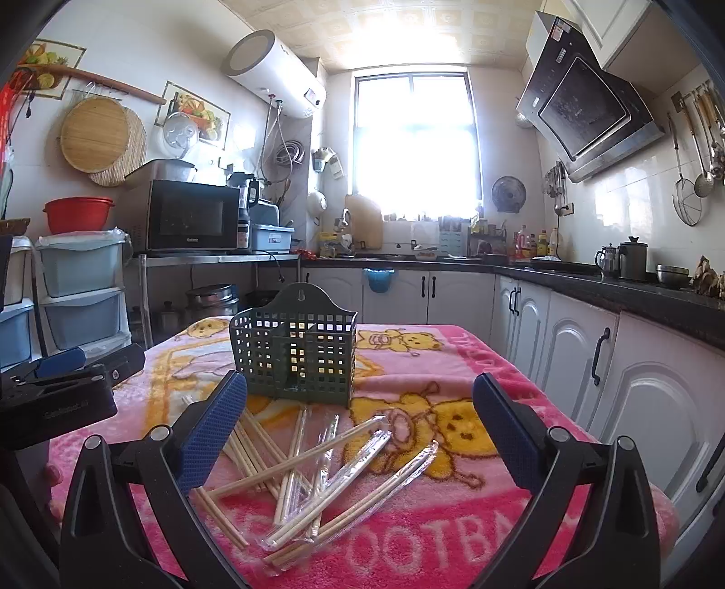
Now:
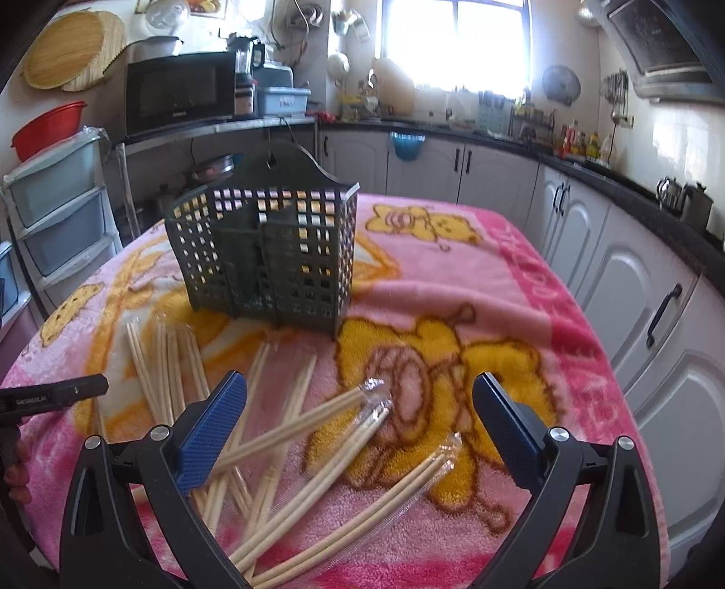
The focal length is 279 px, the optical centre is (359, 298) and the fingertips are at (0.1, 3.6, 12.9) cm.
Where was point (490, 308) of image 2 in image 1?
[449, 382]
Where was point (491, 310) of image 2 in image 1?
[450, 383]
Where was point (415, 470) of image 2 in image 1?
[412, 461]
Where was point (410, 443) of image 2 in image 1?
[406, 451]
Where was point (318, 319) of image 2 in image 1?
[337, 394]
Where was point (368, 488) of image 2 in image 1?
[385, 473]
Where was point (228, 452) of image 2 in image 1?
[289, 460]
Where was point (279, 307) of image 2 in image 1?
[309, 389]
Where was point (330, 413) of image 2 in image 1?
[355, 433]
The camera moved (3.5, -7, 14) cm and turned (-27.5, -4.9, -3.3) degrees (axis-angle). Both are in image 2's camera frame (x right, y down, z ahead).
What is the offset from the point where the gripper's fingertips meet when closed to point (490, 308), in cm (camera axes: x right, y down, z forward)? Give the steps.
Same point in image 1: (449, 382)
Lens distortion: too large to triangulate
Estimated depth: about 27.0 cm
Right of the camera: about 13.7 cm
Down from the camera: about 1.1 cm
From the fingertips = (right, down, depth) - fingertips = (13.7, 1.1, 27.0) - (0.1, 3.6, 12.9) = (13.6, -2.5, 14.1) cm
Would closing now pinch that exact spot? no
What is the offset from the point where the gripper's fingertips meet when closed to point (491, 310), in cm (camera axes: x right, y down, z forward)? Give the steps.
Same point in image 1: (450, 383)
Lens distortion: too large to triangulate
Estimated depth: about 26.9 cm
Right of the camera: about 13.8 cm
Down from the camera: about 1.3 cm
From the fingertips = (right, down, depth) - fingertips = (13.8, 1.3, 26.9) - (0.1, 3.6, 12.9) = (13.7, -2.3, 14.0) cm
Would closing now pinch that exact spot? no
